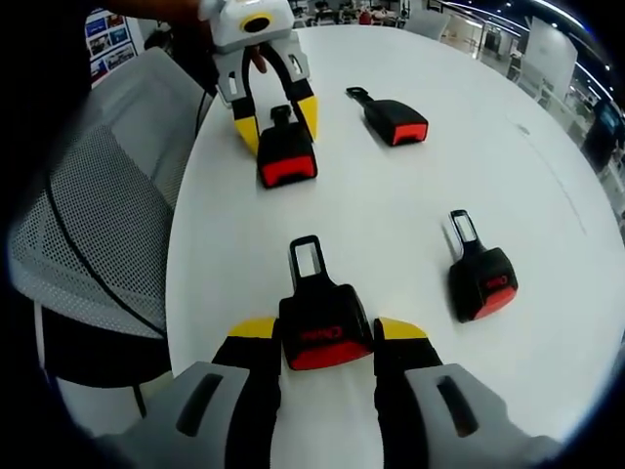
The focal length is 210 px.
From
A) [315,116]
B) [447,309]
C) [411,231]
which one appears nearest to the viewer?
[447,309]

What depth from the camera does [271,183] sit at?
0.588 ft

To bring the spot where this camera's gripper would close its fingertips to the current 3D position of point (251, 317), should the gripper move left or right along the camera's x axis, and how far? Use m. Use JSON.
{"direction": "left", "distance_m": 0.051}

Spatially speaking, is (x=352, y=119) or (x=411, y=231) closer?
(x=411, y=231)

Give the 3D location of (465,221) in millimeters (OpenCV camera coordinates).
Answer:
(131, -9, 151)

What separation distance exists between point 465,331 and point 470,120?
0.319 metres

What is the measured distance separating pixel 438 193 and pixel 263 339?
7.16 inches

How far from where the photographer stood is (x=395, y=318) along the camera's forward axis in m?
0.123

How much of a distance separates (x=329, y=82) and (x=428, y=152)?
0.240 m

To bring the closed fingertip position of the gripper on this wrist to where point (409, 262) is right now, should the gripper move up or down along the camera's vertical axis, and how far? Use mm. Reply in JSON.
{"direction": "up", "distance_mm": 39}

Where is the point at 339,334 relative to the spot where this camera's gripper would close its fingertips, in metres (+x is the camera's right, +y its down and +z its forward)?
(0.007, -0.008, -0.026)

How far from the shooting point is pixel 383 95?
0.271 metres

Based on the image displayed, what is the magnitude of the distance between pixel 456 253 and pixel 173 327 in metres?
0.241

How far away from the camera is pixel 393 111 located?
0.191 m

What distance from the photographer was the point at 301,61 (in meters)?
0.161

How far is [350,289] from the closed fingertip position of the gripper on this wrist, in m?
0.032

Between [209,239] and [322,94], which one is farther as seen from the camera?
[322,94]

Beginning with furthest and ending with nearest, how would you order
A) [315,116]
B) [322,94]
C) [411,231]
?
[322,94] > [315,116] > [411,231]

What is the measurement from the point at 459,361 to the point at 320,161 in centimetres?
21.2

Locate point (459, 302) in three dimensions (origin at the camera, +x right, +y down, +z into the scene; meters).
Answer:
(0.099, 0.050, 0.115)

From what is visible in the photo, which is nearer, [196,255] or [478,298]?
[478,298]

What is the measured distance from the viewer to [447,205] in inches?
6.33

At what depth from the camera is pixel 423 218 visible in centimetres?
15.7

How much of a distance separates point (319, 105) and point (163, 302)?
314 mm

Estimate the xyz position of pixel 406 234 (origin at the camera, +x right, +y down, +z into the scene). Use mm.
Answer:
(69, 2, 152)

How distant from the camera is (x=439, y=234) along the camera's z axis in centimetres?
14.9

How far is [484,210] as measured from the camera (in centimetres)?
15.5
